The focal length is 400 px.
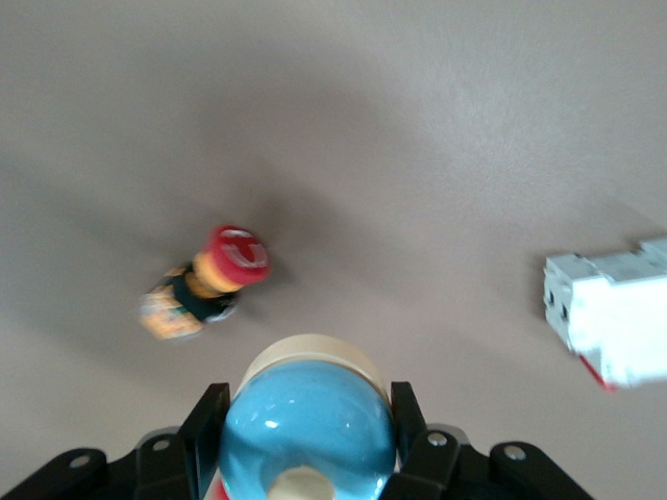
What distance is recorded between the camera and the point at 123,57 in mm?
215

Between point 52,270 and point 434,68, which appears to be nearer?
point 434,68

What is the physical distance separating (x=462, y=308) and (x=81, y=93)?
25.5 cm

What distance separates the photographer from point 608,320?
0.209m

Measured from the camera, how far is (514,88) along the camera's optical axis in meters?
0.205

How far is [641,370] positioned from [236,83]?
26.8 cm

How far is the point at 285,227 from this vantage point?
0.242 metres

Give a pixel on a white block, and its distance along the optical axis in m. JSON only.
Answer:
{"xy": [616, 311], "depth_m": 0.207}

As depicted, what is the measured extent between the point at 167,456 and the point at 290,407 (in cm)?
3.6

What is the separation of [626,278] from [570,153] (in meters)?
0.071

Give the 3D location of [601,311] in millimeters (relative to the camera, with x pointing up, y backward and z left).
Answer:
(-31, -207, -138)

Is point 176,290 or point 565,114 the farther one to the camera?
point 176,290

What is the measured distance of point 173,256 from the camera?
25.5 centimetres

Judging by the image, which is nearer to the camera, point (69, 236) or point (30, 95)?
point (30, 95)

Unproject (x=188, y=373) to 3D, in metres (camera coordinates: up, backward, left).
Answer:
(-0.087, -0.287, 0.106)

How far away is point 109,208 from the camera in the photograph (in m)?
0.247

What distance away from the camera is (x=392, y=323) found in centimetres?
25.8

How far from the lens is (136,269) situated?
0.260 m
